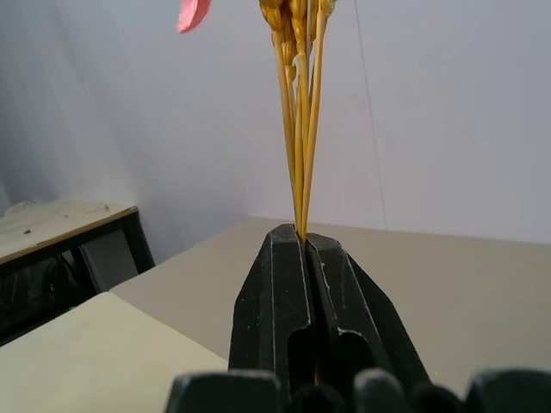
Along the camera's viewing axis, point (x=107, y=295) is 59 centimetres out.
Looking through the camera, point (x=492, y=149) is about 45 centimetres away.
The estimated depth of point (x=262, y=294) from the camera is 7 centimetres.
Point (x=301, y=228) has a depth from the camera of 9 centimetres.
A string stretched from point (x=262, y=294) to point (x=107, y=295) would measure 61 centimetres.
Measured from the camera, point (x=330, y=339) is 6 centimetres away.
